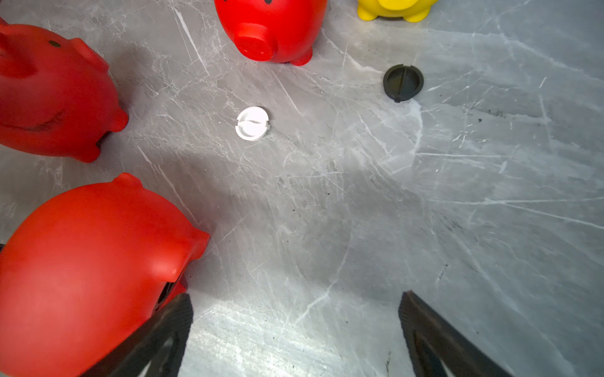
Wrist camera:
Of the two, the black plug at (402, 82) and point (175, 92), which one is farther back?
Point (175, 92).

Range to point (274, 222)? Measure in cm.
19.7 centimetres.

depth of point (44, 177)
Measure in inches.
10.4 inches.

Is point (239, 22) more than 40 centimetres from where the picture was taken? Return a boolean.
False

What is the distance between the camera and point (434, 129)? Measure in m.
0.192 metres.

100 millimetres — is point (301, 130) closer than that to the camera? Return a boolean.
False

